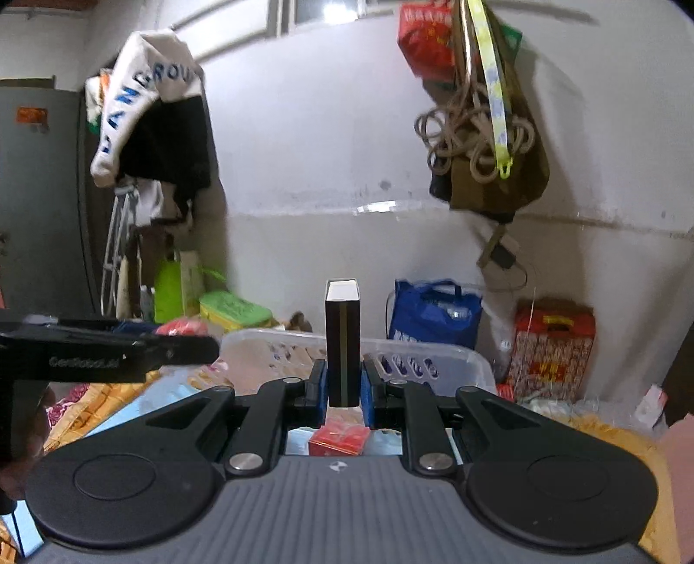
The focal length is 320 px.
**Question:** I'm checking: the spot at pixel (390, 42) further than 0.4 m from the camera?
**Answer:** Yes.

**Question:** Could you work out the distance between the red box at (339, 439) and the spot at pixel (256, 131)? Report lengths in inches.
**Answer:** It's about 41.6 in.

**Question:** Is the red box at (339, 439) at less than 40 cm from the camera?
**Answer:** Yes.

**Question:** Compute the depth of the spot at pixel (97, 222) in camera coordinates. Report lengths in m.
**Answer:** Looks like 1.802 m.

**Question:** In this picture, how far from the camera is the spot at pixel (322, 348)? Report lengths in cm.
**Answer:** 34.0 cm or so.

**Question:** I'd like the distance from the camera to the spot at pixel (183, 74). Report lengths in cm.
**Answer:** Roughly 94.9 cm from the viewpoint.

